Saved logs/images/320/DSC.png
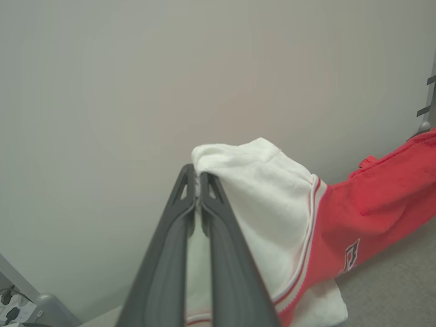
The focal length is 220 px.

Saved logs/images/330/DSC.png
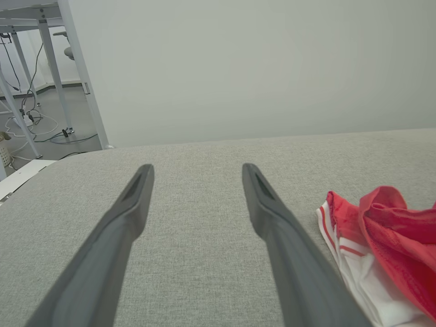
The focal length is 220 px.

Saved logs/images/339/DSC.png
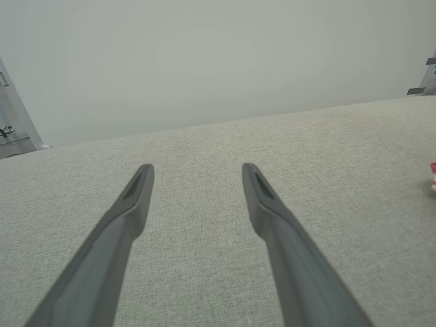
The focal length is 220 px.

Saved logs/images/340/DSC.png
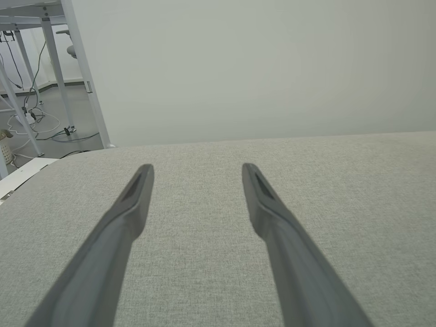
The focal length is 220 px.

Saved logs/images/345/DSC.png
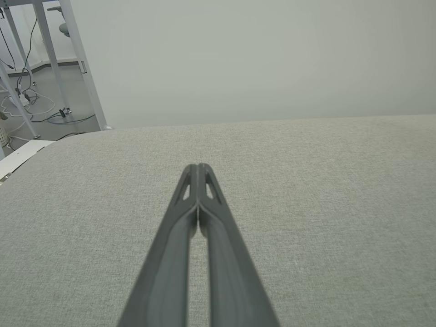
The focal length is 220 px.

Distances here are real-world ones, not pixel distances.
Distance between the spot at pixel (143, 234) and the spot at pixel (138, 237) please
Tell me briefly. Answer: roughly 0.7cm
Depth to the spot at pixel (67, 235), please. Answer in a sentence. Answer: The depth is 24.0cm.
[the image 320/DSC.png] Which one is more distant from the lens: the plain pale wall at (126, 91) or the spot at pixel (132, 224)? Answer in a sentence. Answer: I think the spot at pixel (132, 224).
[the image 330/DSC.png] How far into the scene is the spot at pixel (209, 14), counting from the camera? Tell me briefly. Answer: Roughly 53.9cm from the viewpoint.
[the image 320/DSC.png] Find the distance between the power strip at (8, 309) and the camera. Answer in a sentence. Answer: I'd estimate 70.1cm.
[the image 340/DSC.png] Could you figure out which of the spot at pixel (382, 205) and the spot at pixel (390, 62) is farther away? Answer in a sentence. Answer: The farther one is the spot at pixel (390, 62).
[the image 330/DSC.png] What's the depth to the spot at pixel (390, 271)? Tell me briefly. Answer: 18.3cm or so.
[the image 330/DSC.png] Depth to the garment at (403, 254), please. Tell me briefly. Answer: Maybe 18.4cm.
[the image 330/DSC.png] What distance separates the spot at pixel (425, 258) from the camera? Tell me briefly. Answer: Roughly 17.0cm.
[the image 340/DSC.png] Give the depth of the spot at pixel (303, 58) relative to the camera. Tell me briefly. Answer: Roughly 60.7cm from the viewpoint.
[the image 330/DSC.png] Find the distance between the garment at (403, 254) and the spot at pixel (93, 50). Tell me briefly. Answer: Best guess: 72.7cm.
